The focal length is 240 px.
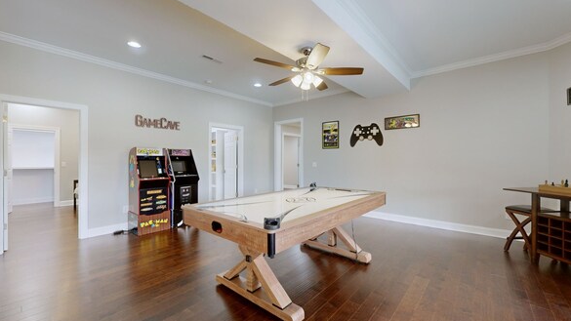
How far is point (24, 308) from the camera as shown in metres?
2.03

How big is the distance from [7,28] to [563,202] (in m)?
6.96

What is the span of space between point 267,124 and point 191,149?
2284 mm

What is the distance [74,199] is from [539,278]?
8.86 m

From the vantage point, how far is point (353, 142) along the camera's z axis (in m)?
5.14

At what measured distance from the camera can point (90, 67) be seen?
3857mm

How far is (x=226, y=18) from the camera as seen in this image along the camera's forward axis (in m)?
2.24

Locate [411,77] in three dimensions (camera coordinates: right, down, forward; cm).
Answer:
(233, -153, 429)

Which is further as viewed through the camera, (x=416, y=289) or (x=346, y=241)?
(x=346, y=241)

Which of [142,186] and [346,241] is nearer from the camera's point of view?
[346,241]

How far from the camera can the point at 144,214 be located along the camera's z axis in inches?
156

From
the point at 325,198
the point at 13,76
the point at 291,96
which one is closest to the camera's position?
the point at 325,198

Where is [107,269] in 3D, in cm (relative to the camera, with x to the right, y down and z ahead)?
(-194, 120, 271)

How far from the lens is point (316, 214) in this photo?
191cm

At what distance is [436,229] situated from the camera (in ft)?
13.0

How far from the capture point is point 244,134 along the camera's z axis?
6.05 metres

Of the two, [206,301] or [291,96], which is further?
[291,96]

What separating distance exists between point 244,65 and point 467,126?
3.82m

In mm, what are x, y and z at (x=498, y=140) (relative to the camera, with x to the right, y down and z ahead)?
(3279, -300, 3517)

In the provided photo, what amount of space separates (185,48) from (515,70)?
15.8 ft

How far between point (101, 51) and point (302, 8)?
3242mm

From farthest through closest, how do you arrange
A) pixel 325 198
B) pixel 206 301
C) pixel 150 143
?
pixel 150 143 > pixel 325 198 > pixel 206 301

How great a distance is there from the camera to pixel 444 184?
4.00 m
